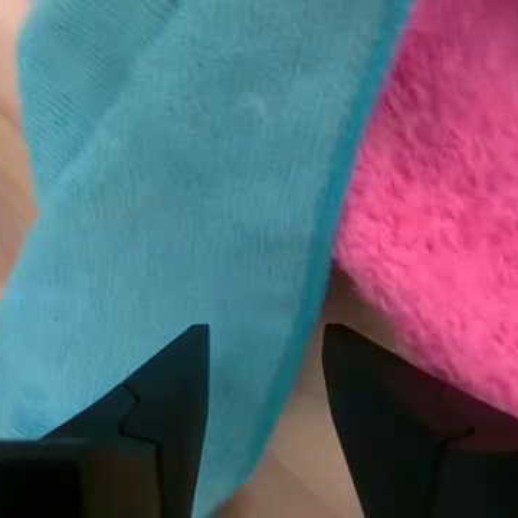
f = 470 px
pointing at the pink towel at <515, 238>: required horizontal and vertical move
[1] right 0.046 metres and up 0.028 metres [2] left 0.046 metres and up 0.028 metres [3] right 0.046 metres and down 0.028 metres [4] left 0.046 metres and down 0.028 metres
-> [1] right 0.046 metres and up 0.028 metres
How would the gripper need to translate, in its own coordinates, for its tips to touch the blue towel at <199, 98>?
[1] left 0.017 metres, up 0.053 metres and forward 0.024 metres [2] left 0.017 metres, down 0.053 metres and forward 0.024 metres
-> [1] left 0.017 metres, up 0.053 metres and forward 0.024 metres
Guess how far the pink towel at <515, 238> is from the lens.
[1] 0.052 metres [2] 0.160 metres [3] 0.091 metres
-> [3] 0.091 metres
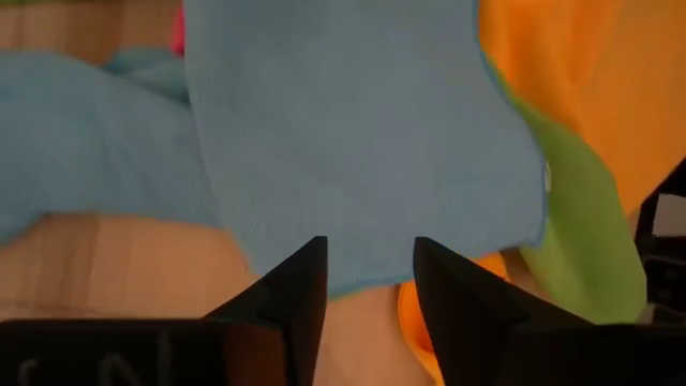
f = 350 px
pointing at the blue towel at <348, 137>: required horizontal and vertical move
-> left 0.009 metres and up 0.019 metres
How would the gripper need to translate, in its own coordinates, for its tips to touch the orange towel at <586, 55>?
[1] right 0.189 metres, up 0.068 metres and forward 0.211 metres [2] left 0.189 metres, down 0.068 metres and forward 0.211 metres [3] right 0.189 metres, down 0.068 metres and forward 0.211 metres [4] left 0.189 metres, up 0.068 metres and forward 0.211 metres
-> [1] right 0.189 metres, up 0.068 metres and forward 0.211 metres
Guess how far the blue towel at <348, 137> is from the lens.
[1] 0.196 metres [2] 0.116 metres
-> [1] 0.196 metres
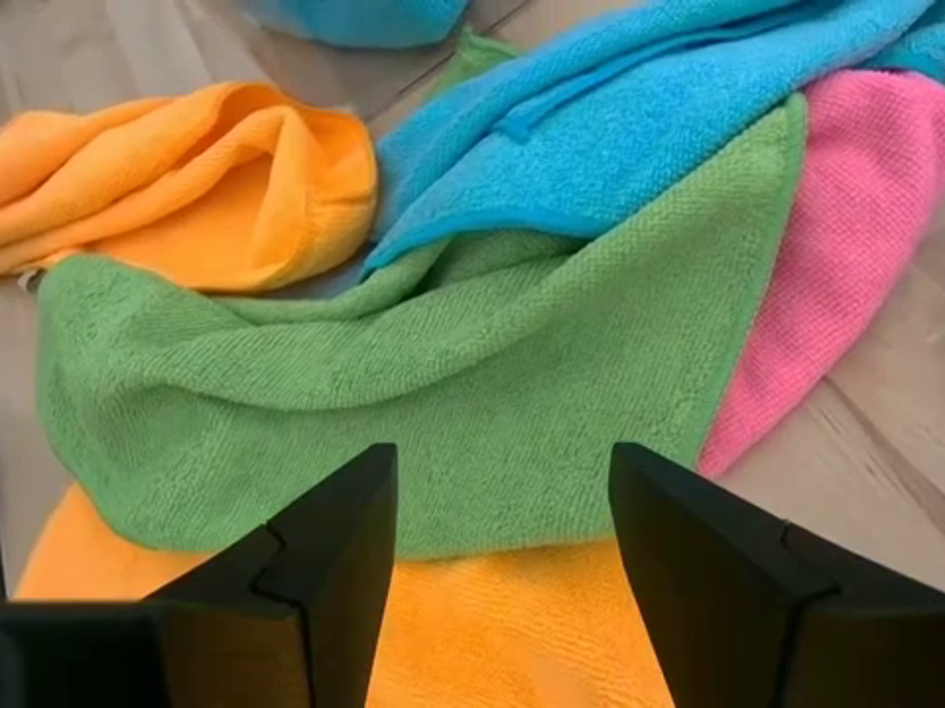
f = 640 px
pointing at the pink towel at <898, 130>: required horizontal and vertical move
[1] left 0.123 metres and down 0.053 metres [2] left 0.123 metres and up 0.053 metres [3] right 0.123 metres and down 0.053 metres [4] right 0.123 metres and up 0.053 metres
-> [4] right 0.123 metres and up 0.053 metres
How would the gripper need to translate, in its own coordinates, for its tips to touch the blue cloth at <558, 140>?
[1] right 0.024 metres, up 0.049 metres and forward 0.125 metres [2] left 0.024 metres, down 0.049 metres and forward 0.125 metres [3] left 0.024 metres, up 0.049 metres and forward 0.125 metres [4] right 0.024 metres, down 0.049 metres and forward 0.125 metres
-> [1] right 0.024 metres, up 0.049 metres and forward 0.125 metres
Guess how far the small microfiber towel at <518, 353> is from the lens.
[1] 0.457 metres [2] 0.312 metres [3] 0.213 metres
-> [3] 0.213 metres
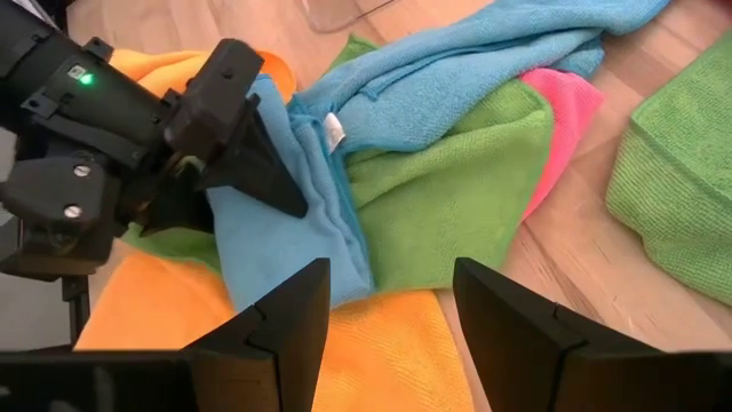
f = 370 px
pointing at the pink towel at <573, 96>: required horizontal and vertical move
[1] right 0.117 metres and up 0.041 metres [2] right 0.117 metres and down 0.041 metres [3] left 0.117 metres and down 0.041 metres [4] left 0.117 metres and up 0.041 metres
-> [1] right 0.117 metres and up 0.041 metres
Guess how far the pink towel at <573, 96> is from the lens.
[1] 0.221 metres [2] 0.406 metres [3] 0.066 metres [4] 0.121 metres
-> [1] 0.221 metres
